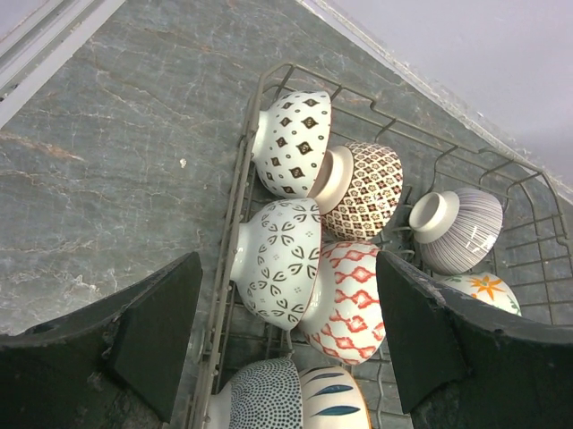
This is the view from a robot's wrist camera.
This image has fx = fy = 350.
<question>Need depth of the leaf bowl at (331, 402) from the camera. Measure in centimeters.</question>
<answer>~25.7 cm</answer>
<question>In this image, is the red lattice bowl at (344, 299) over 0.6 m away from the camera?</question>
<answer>no</answer>
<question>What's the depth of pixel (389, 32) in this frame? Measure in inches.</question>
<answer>~20.6 in</answer>
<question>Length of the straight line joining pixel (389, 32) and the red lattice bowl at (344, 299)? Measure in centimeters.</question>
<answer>~43.4 cm</answer>
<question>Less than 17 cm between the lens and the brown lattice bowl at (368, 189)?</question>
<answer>no</answer>
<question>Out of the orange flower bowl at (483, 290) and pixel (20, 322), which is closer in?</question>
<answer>pixel (20, 322)</answer>
